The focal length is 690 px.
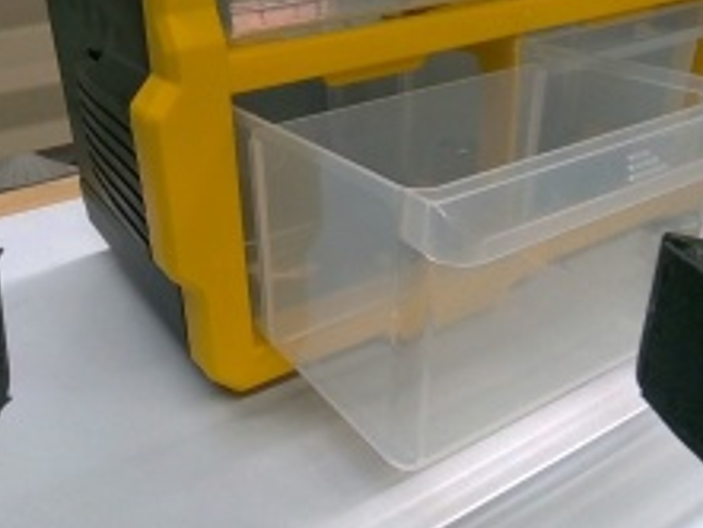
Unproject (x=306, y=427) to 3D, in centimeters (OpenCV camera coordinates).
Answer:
(-1.6, 5.3, 22.9)

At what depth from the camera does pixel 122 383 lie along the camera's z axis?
0.247 m

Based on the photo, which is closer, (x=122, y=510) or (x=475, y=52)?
(x=122, y=510)

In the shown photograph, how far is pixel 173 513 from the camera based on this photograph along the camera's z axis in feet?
0.646

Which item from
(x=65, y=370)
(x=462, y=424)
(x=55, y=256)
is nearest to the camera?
(x=462, y=424)

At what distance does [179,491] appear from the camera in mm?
204

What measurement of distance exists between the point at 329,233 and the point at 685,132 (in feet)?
0.281

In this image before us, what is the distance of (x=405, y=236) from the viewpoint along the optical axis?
0.148 m

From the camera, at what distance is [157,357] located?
26.0 centimetres

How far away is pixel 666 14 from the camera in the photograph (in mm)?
295

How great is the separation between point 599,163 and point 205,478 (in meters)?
0.140

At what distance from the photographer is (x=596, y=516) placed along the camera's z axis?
203 mm

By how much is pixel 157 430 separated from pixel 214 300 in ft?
0.169

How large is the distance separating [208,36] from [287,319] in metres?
0.086

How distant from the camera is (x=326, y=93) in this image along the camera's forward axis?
219 millimetres

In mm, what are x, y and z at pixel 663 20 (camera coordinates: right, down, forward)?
(124, -99, 294)

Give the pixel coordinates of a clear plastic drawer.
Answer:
[494, 236]

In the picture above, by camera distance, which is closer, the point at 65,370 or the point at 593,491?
the point at 593,491
